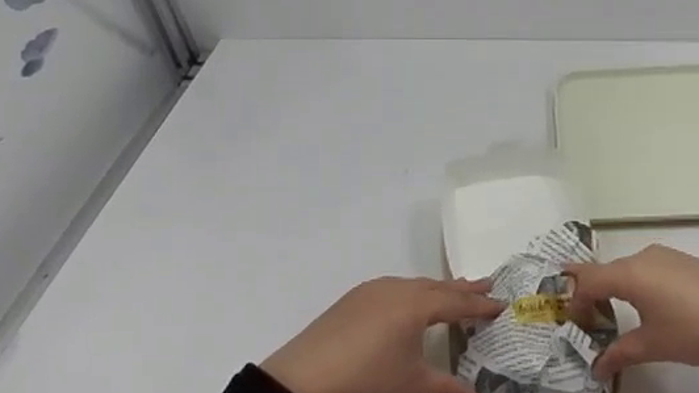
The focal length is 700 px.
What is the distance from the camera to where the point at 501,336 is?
484mm

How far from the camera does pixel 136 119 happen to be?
93.4cm

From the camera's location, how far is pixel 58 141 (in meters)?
0.826

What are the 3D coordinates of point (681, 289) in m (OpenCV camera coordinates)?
(0.201, 0.059, 0.401)

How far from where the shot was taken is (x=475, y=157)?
63.7 cm

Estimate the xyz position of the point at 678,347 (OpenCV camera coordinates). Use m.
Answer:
(0.202, 0.095, 0.408)

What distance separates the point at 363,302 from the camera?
48.5 centimetres

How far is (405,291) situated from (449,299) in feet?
0.100

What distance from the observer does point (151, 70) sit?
0.955 metres

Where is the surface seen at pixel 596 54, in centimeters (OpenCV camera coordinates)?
(29.1, -16.9, 78.6)

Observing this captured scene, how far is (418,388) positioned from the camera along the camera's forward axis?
0.468 m

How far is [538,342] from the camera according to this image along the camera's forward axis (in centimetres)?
47.1

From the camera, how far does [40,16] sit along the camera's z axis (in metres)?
0.788
